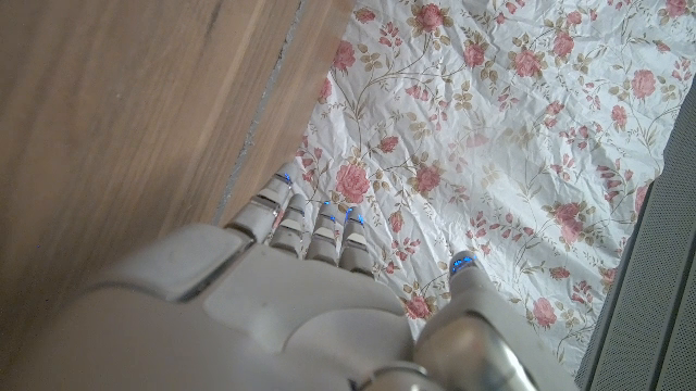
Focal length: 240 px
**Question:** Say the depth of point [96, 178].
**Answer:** ~0.123 m

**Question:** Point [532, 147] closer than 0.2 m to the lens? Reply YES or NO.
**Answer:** NO

